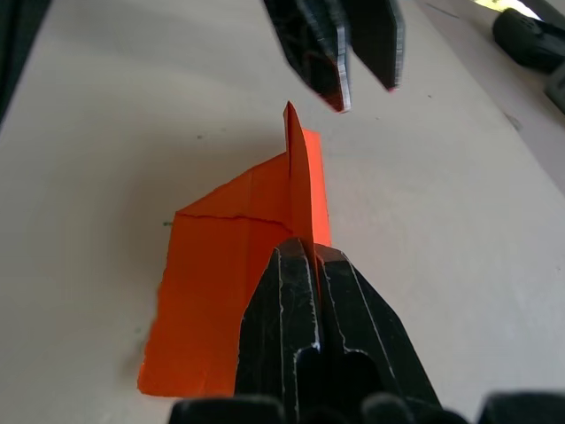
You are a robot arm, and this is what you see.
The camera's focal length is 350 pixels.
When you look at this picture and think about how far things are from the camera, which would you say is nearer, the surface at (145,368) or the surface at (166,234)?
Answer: the surface at (145,368)
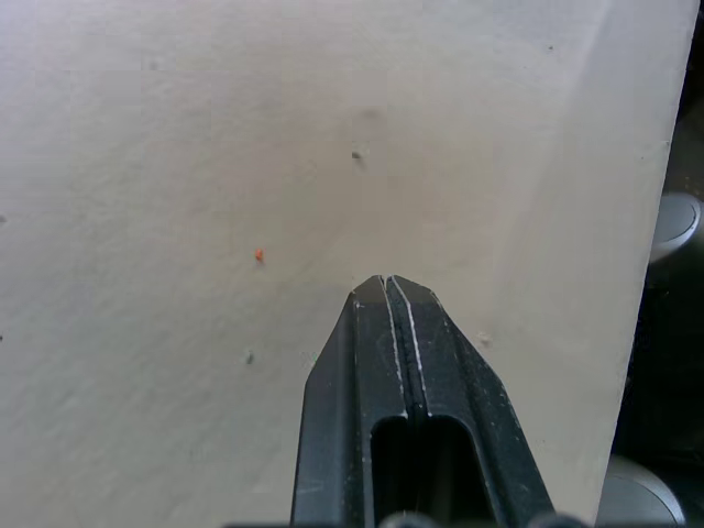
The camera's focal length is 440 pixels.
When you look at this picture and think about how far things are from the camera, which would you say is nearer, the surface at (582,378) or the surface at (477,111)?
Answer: the surface at (582,378)
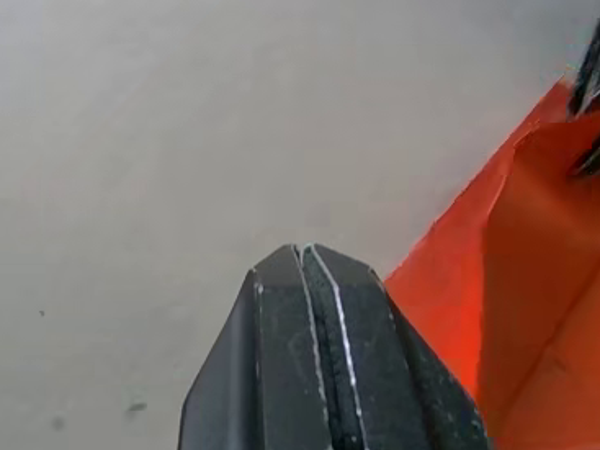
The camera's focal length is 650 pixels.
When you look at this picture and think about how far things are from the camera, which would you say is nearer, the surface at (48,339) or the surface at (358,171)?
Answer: the surface at (48,339)
